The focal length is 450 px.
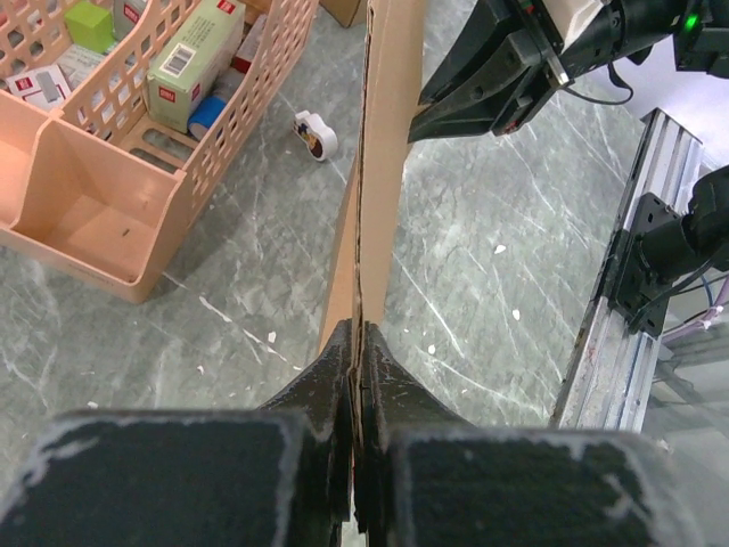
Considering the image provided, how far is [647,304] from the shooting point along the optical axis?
500 millimetres

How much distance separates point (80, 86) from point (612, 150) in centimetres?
61.5

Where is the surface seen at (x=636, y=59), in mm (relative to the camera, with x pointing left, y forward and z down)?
(-203, 328, -161)

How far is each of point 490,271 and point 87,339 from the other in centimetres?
35.7

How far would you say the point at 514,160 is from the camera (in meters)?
0.527

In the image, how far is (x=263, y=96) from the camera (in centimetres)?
40.5

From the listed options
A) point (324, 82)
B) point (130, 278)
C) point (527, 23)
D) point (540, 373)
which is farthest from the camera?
point (324, 82)

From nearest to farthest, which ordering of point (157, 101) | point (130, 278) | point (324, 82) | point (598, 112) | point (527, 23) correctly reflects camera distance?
point (527, 23)
point (130, 278)
point (157, 101)
point (324, 82)
point (598, 112)

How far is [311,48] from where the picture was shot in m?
0.478

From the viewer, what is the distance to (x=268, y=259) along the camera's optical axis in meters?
0.377

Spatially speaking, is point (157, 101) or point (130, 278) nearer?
point (130, 278)

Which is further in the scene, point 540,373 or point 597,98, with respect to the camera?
point 597,98

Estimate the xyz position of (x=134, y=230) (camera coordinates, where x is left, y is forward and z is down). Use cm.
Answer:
(17.7, 34.3, -3.5)

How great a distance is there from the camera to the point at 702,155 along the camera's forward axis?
68.0 cm

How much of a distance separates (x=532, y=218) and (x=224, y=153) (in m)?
0.337

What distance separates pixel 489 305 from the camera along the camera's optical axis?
17.27 inches

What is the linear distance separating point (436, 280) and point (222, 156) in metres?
0.221

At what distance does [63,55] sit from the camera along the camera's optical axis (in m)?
0.366

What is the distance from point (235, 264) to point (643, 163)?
0.576 metres

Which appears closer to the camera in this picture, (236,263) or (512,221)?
(236,263)

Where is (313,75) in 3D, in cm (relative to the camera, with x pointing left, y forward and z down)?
(5.2, 46.5, -21.0)

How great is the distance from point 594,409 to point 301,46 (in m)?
0.471

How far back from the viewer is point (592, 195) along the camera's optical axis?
0.555m
